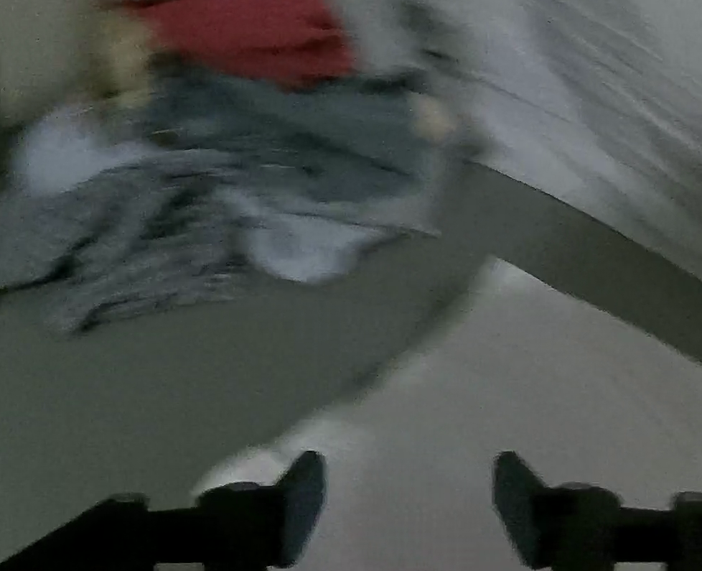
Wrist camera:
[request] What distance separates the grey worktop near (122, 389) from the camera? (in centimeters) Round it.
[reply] 29 cm
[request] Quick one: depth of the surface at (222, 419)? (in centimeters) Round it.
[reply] 29 cm
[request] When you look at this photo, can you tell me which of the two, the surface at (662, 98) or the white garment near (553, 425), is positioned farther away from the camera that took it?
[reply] the surface at (662, 98)
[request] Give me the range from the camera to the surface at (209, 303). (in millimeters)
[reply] 359 mm
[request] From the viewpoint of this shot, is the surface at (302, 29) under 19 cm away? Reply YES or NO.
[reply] NO
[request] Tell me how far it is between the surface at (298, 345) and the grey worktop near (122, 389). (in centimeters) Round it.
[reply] 12 cm
